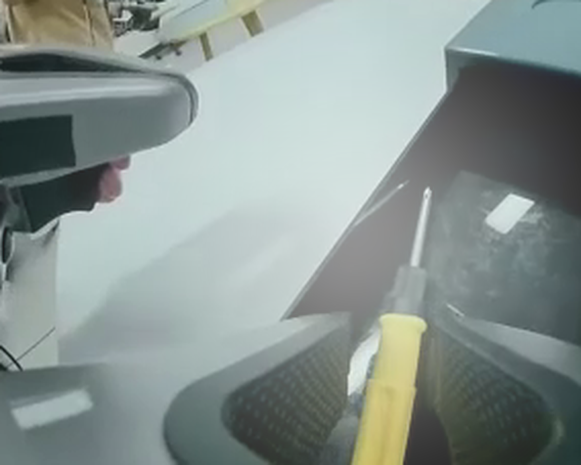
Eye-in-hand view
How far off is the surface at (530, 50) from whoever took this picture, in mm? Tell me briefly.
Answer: 115 millimetres.
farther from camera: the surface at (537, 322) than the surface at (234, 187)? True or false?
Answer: False.
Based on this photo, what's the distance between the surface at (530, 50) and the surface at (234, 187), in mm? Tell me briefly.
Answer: Estimated: 238 millimetres.
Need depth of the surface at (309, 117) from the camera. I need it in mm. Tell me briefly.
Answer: 277 millimetres.
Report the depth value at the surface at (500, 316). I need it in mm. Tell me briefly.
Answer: Estimated at 130 millimetres.
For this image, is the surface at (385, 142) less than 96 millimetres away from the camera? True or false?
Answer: False.
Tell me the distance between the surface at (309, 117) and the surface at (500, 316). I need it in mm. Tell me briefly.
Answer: Roughly 228 millimetres in a straight line.
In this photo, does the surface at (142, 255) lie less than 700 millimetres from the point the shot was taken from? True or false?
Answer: True.
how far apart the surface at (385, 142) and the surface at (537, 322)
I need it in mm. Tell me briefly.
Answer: 164 millimetres
